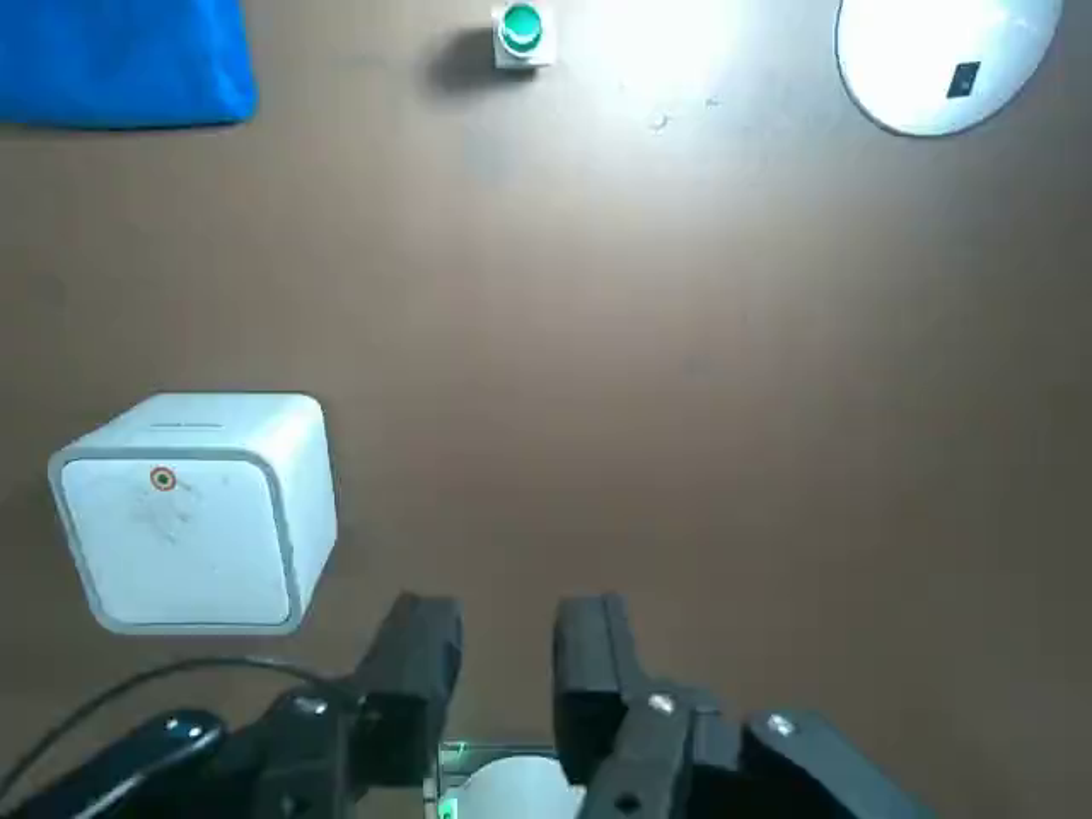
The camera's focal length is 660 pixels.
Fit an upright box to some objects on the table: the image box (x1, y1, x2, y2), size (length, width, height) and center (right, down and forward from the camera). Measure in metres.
white cube box: [48, 392, 336, 635], [0.154, 0.148, 0.117], [-0.245, 0.068, 0.499] m

